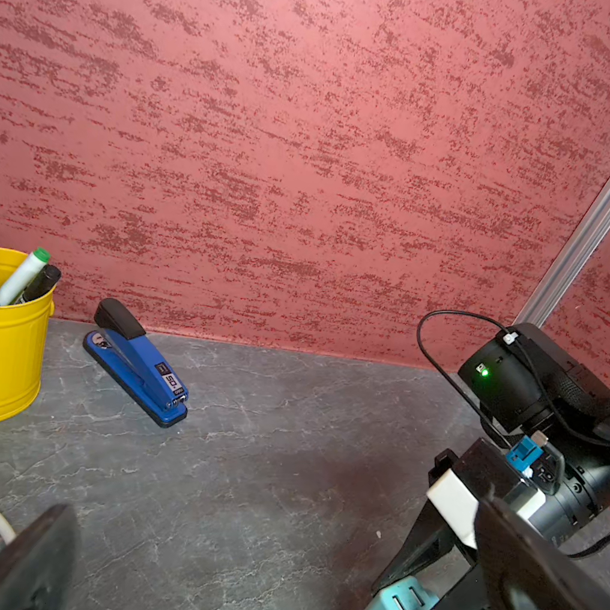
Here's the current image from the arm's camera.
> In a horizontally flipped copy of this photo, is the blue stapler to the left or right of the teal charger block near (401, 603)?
right
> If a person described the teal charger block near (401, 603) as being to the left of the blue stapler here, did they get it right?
no
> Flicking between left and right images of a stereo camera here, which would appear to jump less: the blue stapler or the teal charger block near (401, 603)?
the blue stapler
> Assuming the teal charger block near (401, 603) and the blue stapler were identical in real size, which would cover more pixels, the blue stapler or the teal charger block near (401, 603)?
the teal charger block
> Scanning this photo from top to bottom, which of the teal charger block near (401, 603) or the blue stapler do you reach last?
the teal charger block
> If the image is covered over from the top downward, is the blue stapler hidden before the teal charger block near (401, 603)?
yes
